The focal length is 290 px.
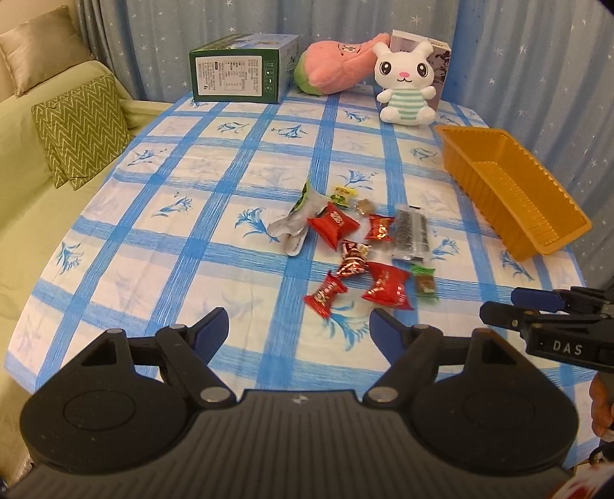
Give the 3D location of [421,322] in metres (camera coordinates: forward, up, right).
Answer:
(0.267, -0.081, 0.125)

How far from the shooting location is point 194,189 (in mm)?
380

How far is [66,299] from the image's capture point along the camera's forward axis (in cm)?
25.3

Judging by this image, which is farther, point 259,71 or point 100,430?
point 259,71

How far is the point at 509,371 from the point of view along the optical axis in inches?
2.25

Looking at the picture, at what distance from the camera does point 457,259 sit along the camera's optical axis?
320 millimetres

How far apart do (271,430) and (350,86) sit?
69.4 centimetres

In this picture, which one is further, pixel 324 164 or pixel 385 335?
pixel 324 164

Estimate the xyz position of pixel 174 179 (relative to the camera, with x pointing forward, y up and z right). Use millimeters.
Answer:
(393, 94, -187)

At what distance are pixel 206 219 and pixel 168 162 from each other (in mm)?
161

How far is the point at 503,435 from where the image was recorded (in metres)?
0.038

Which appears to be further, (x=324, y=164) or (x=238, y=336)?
(x=324, y=164)

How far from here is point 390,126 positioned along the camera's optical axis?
525mm

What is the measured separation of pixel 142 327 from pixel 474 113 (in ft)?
3.052

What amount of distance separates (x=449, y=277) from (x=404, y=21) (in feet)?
2.275

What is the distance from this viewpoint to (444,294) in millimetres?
288

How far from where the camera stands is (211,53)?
0.490m
